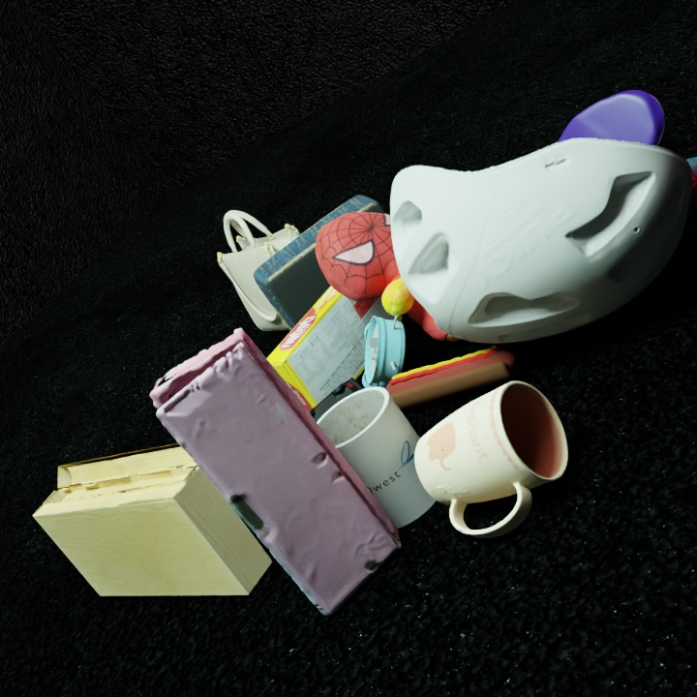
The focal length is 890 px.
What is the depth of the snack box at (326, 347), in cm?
108.3
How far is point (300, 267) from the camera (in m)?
1.144
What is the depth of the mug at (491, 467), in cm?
70.7
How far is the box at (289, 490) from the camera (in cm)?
69.6
